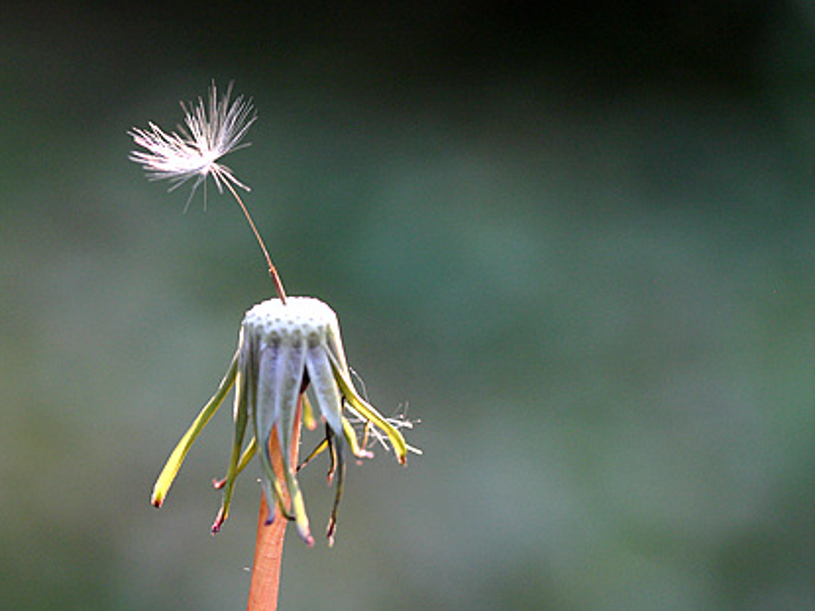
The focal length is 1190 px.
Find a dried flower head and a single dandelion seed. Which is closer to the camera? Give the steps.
Dried flower head: at (273, 403), depth ≈ 6.8 cm
Single dandelion seed: at (203, 154), depth ≈ 8.9 cm
Depths: 6.8 < 8.9
Closer to the camera: dried flower head
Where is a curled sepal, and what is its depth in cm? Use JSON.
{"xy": [191, 437], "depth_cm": 7.0}
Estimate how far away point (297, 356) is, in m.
0.07
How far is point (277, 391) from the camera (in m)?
0.07
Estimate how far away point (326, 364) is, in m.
0.07
